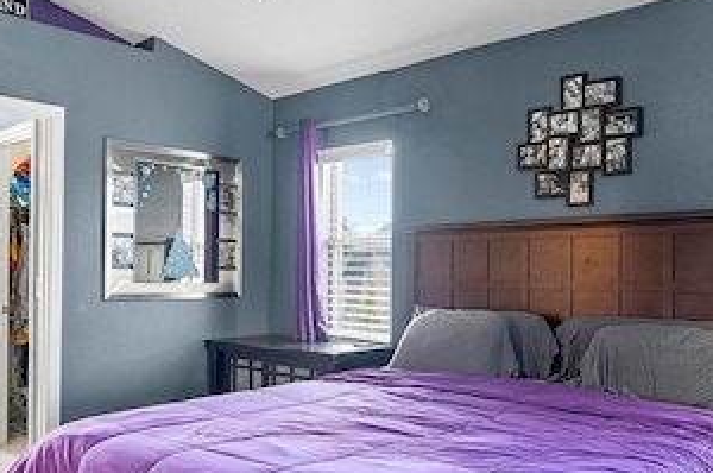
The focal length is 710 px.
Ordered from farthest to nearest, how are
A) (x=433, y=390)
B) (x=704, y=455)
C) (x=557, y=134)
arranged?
(x=557, y=134), (x=433, y=390), (x=704, y=455)

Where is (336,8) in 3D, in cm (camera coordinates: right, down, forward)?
(-9, -127, 409)

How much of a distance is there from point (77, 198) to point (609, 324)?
3.23m

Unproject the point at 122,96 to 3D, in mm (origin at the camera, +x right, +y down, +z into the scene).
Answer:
(-1464, -877, 4707)

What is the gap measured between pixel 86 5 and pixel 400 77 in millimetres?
1935

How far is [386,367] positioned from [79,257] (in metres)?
2.03

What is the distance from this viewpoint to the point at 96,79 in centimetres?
459

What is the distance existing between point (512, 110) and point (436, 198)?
2.35 feet

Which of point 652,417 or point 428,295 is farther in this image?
point 428,295

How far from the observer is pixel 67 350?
4434 mm

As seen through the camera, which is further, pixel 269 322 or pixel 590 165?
pixel 269 322

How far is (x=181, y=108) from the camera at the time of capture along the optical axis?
16.3ft

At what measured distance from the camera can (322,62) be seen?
15.9 ft

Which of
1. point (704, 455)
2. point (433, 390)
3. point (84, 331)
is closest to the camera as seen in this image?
point (704, 455)

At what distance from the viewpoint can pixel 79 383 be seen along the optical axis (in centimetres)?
445

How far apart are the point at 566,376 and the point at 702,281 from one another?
2.53ft

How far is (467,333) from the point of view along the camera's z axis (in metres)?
3.58

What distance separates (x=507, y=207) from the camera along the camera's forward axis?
402 cm

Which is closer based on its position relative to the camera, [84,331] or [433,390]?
[433,390]

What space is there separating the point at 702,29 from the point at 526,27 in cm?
95

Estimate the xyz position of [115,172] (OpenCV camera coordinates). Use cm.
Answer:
(-151, -39, 467)

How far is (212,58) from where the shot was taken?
5001 mm

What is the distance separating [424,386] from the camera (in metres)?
3.24
